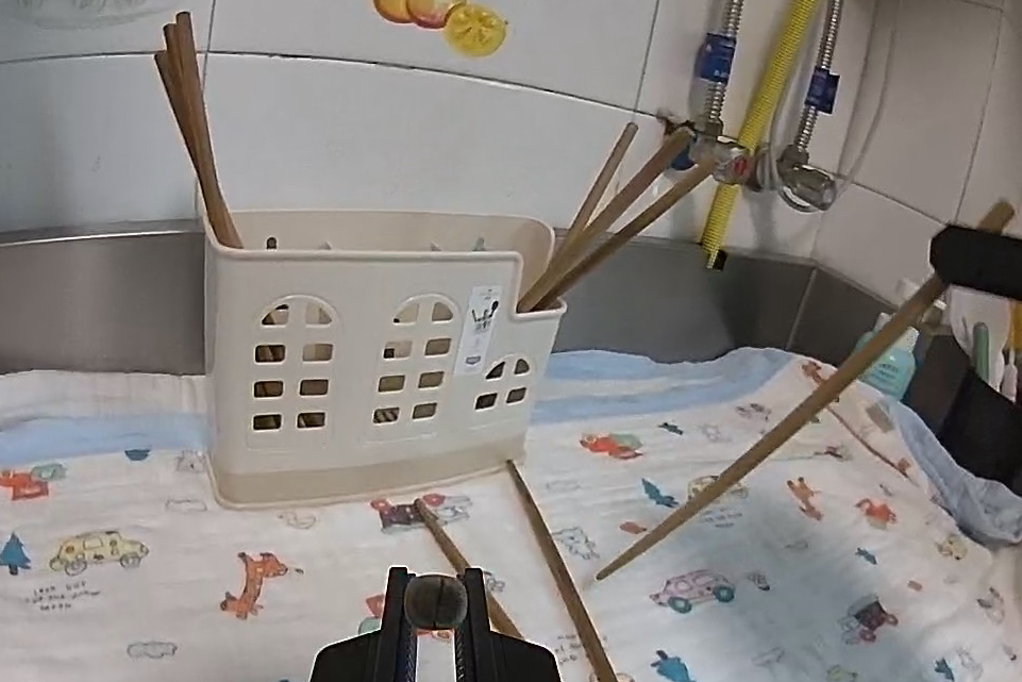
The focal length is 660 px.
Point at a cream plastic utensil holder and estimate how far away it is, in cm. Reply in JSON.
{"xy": [384, 363], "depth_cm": 31.9}
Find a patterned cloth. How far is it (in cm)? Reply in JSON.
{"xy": [6, 618], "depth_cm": 23.8}
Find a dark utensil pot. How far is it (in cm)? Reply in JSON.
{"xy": [995, 416], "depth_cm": 45.6}
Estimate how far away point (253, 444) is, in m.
0.320
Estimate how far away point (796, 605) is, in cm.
33.2
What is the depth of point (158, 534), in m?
0.306
